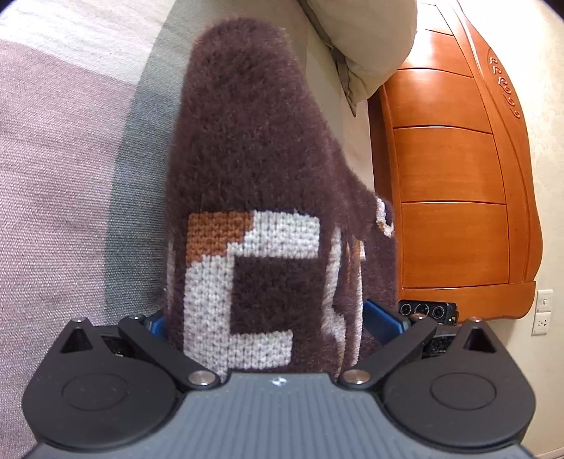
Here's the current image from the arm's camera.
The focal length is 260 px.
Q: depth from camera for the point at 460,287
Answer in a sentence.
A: From the lens, the point at 460,287 is about 64.8 centimetres away.
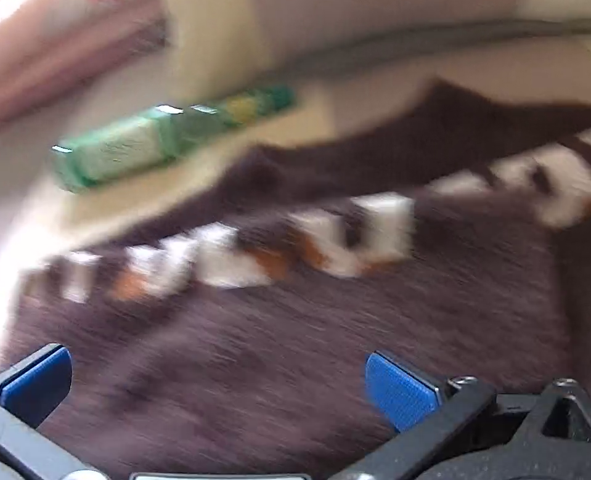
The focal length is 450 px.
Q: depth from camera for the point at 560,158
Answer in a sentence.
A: From the lens, the point at 560,158 is about 21.5 centimetres away.
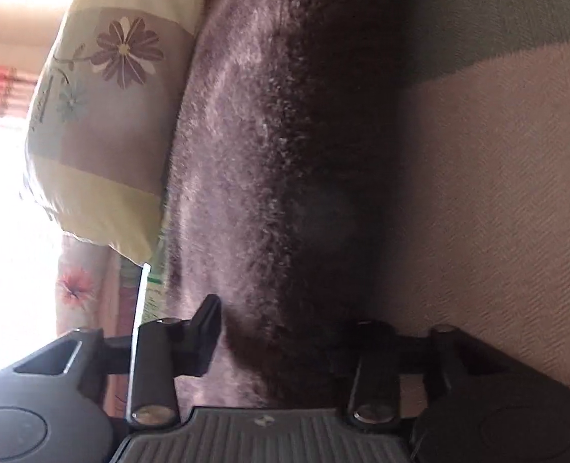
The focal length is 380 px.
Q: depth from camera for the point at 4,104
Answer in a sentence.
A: From the lens, the point at 4,104 is about 179.6 centimetres away.
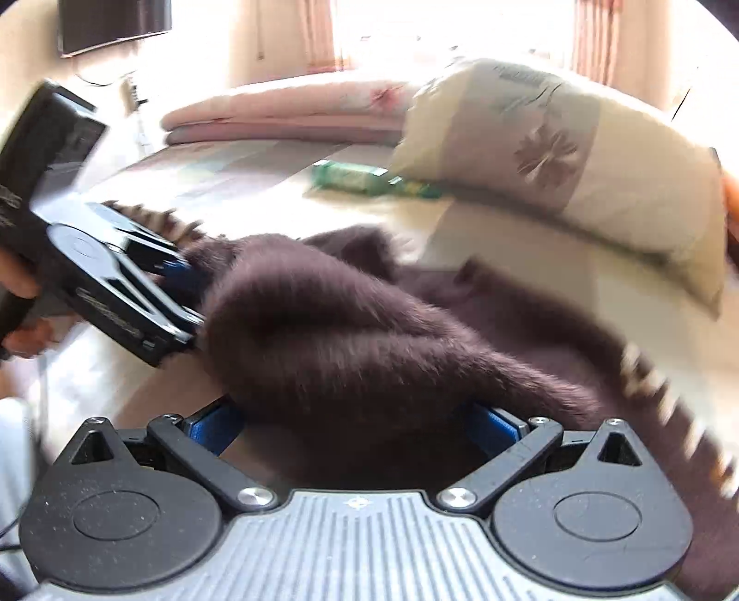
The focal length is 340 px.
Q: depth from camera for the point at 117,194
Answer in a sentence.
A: From the lens, the point at 117,194 is about 78.3 centimetres away.
